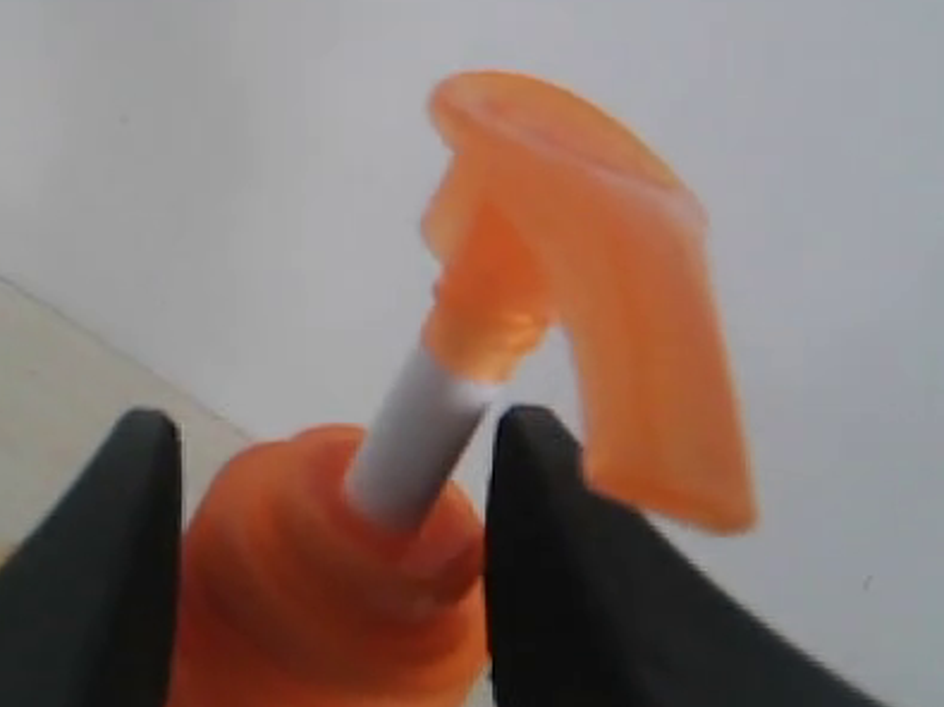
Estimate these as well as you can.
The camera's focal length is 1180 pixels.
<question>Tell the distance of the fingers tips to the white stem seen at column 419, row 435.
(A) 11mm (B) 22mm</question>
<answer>A</answer>
